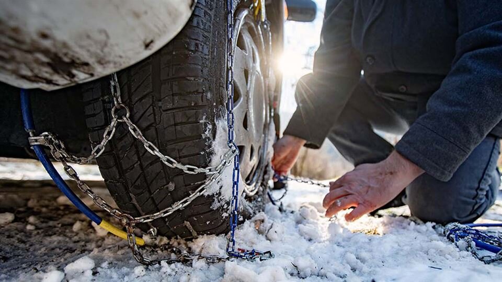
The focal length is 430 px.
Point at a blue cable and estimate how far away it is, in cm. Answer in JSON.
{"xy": [48, 162], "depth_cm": 61.5}
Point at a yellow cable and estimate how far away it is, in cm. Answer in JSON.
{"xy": [118, 232], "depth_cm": 66.5}
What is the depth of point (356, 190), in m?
0.84
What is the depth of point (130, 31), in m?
0.52
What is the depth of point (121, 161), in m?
0.61
